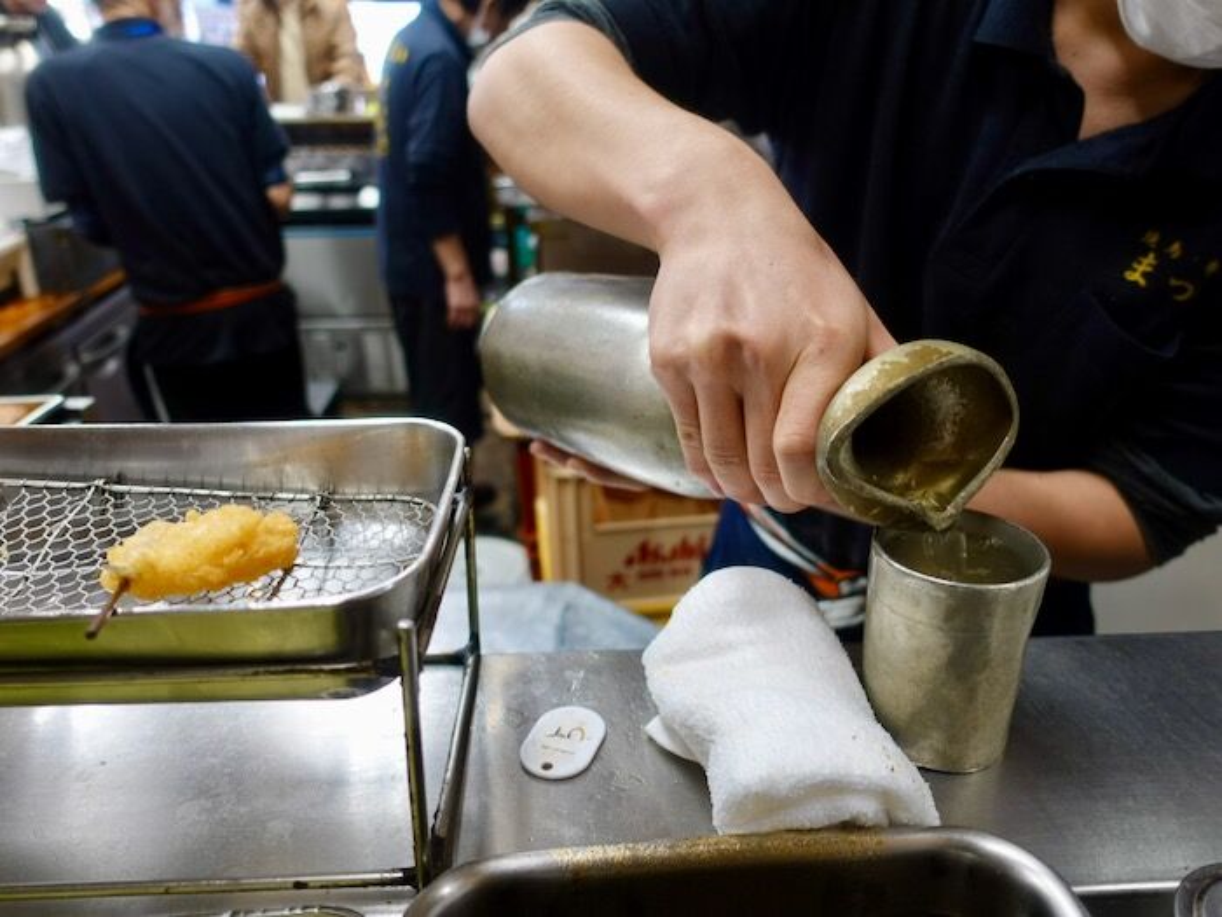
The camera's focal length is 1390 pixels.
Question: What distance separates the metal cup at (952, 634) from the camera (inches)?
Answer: Approximately 20.7 in

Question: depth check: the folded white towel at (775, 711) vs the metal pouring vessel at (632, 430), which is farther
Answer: The metal pouring vessel

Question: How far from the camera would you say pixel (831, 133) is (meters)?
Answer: Approximately 0.728 m

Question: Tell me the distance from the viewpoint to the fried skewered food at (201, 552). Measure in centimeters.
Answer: Approximately 53.7 cm

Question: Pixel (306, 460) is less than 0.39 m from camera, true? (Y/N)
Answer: N

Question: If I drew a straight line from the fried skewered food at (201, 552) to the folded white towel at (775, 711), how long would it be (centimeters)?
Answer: Approximately 22.9 cm

